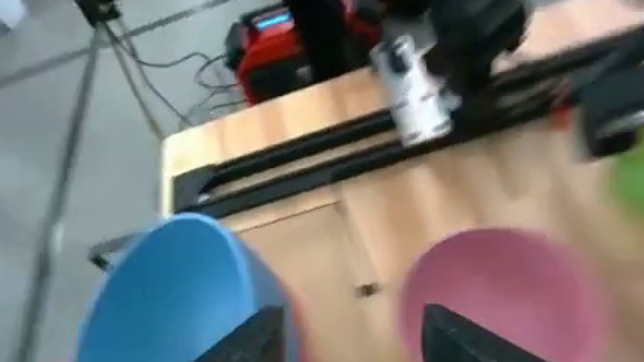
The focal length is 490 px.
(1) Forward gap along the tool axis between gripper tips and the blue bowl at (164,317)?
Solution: 162 mm
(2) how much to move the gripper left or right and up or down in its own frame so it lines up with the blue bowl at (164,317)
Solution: left by 99 mm and down by 89 mm
